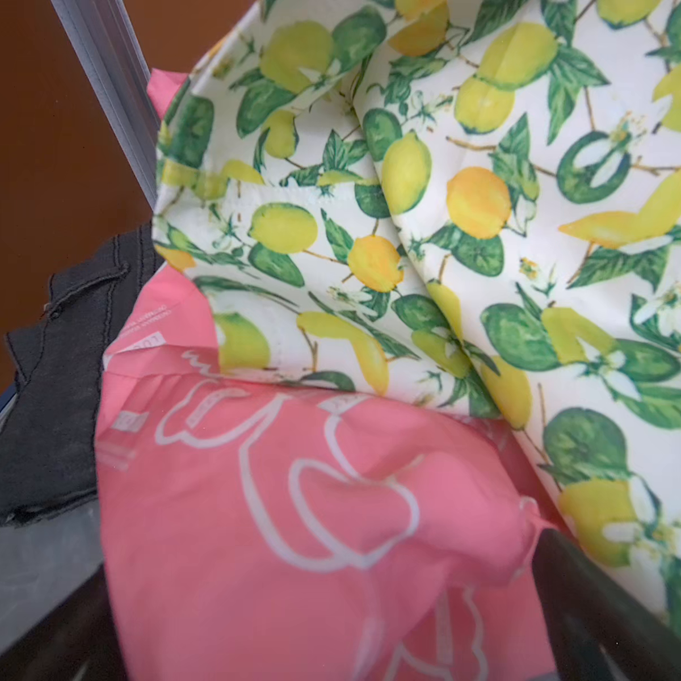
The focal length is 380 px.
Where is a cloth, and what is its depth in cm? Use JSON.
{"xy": [34, 478], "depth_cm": 16.9}
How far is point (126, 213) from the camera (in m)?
0.429
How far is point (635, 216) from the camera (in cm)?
11.5
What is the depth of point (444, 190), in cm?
13.4
